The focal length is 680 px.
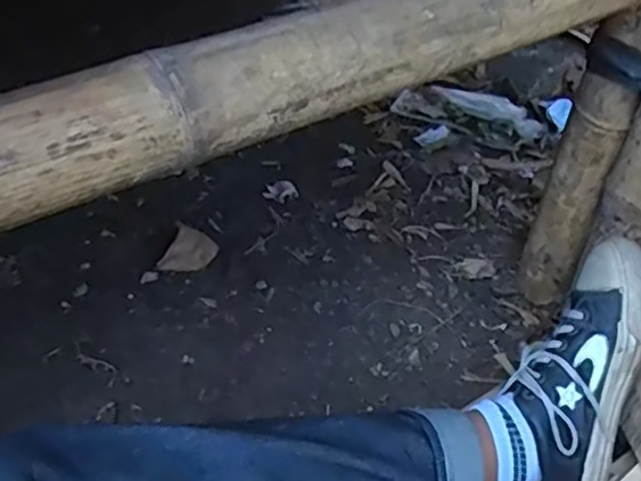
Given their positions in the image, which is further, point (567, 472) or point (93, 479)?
point (567, 472)

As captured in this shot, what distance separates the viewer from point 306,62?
1.406ft

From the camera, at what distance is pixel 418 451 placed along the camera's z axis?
1.677 feet

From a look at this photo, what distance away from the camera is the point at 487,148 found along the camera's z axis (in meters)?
1.14

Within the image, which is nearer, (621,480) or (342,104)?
(342,104)

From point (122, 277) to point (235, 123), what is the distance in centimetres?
52.0

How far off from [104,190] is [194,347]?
1.368 ft

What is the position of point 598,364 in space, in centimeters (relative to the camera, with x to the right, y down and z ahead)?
(24.3, 10.8, 56.4)

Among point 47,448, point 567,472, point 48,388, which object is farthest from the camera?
point 48,388

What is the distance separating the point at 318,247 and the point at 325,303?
109 millimetres

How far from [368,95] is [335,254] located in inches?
18.69

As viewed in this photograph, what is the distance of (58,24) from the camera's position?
0.36m

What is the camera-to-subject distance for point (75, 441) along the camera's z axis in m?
0.40

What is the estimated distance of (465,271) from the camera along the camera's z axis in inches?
35.03

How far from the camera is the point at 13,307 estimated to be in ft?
2.70

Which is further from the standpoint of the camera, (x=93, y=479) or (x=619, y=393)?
(x=619, y=393)

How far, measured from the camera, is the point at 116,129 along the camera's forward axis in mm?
385

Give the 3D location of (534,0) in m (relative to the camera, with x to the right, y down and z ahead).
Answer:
(0.155, -0.169, 0.496)

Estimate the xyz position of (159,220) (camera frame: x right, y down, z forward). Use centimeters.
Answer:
(-21.4, -2.3, 95.9)

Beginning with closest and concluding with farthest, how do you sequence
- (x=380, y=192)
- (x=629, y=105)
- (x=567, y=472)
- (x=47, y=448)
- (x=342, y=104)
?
(x=47, y=448) < (x=342, y=104) < (x=567, y=472) < (x=629, y=105) < (x=380, y=192)

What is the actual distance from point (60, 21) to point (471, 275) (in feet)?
2.10

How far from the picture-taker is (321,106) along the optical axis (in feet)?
1.47

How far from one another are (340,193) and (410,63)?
57.4cm
